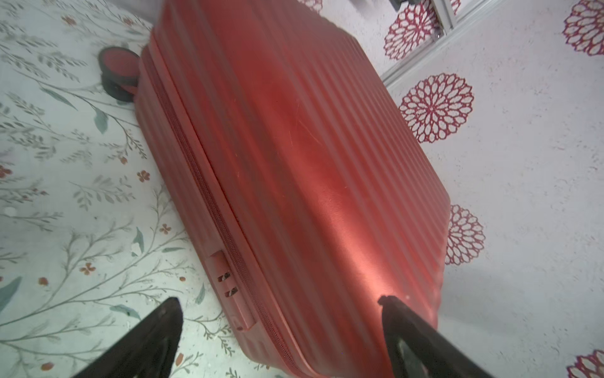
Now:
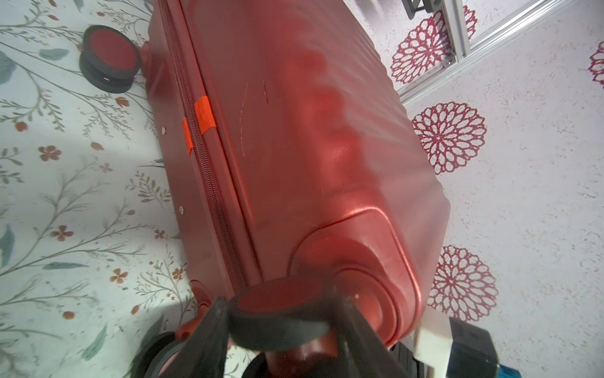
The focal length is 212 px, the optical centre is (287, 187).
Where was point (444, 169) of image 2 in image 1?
[437, 137]
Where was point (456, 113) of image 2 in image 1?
[446, 84]
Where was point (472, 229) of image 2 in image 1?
[463, 188]
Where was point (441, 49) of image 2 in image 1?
[429, 24]
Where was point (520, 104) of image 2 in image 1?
[502, 70]
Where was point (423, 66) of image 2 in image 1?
[414, 42]
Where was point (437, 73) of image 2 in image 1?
[428, 47]
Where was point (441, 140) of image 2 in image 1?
[434, 110]
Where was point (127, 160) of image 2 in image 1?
hidden
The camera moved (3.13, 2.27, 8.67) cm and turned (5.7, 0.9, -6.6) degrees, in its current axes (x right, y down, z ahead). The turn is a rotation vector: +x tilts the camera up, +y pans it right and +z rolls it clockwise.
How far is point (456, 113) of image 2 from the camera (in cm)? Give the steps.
In image 1: (446, 84)
Lens distortion: small, but non-square pixels can throw off triangulation
Estimated depth: about 60.9 cm
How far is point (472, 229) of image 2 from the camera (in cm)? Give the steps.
In image 1: (463, 188)
Lens distortion: small
With the camera's turn undone = (463, 188) rotated by (-5.7, -0.9, 6.6) degrees = (457, 229)
Shift in x = 457 - 472 = -15 px
Pixels from centre = 457 - 287 = 170 px
Depth = (focal length * move right - pixels from centre * move ahead) / shift = (212 * 3.13 - 170 * 8.67) / (-15) = (663.56 - 1473.9) / (-15) = -810.34 / (-15) = 54.0 cm
